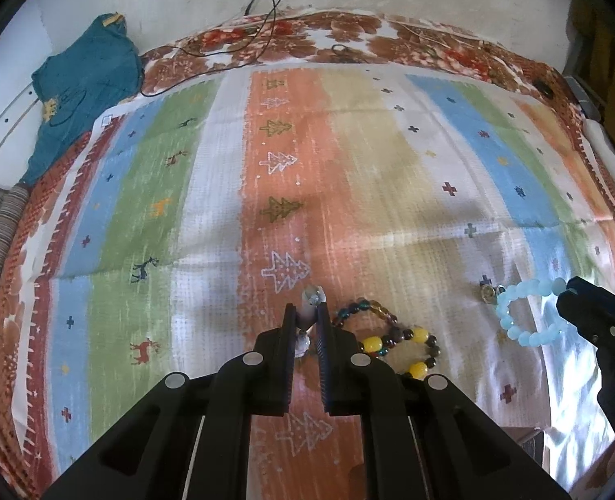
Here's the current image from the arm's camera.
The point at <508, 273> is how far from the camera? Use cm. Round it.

The distance between the camera and the point at <508, 273> comes out to 20 cm.

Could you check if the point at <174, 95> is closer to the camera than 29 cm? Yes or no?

No

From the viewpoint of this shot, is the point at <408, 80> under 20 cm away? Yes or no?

No

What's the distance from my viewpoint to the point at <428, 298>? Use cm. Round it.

From where the picture was taken, the point at <428, 298> is about 20 cm away.

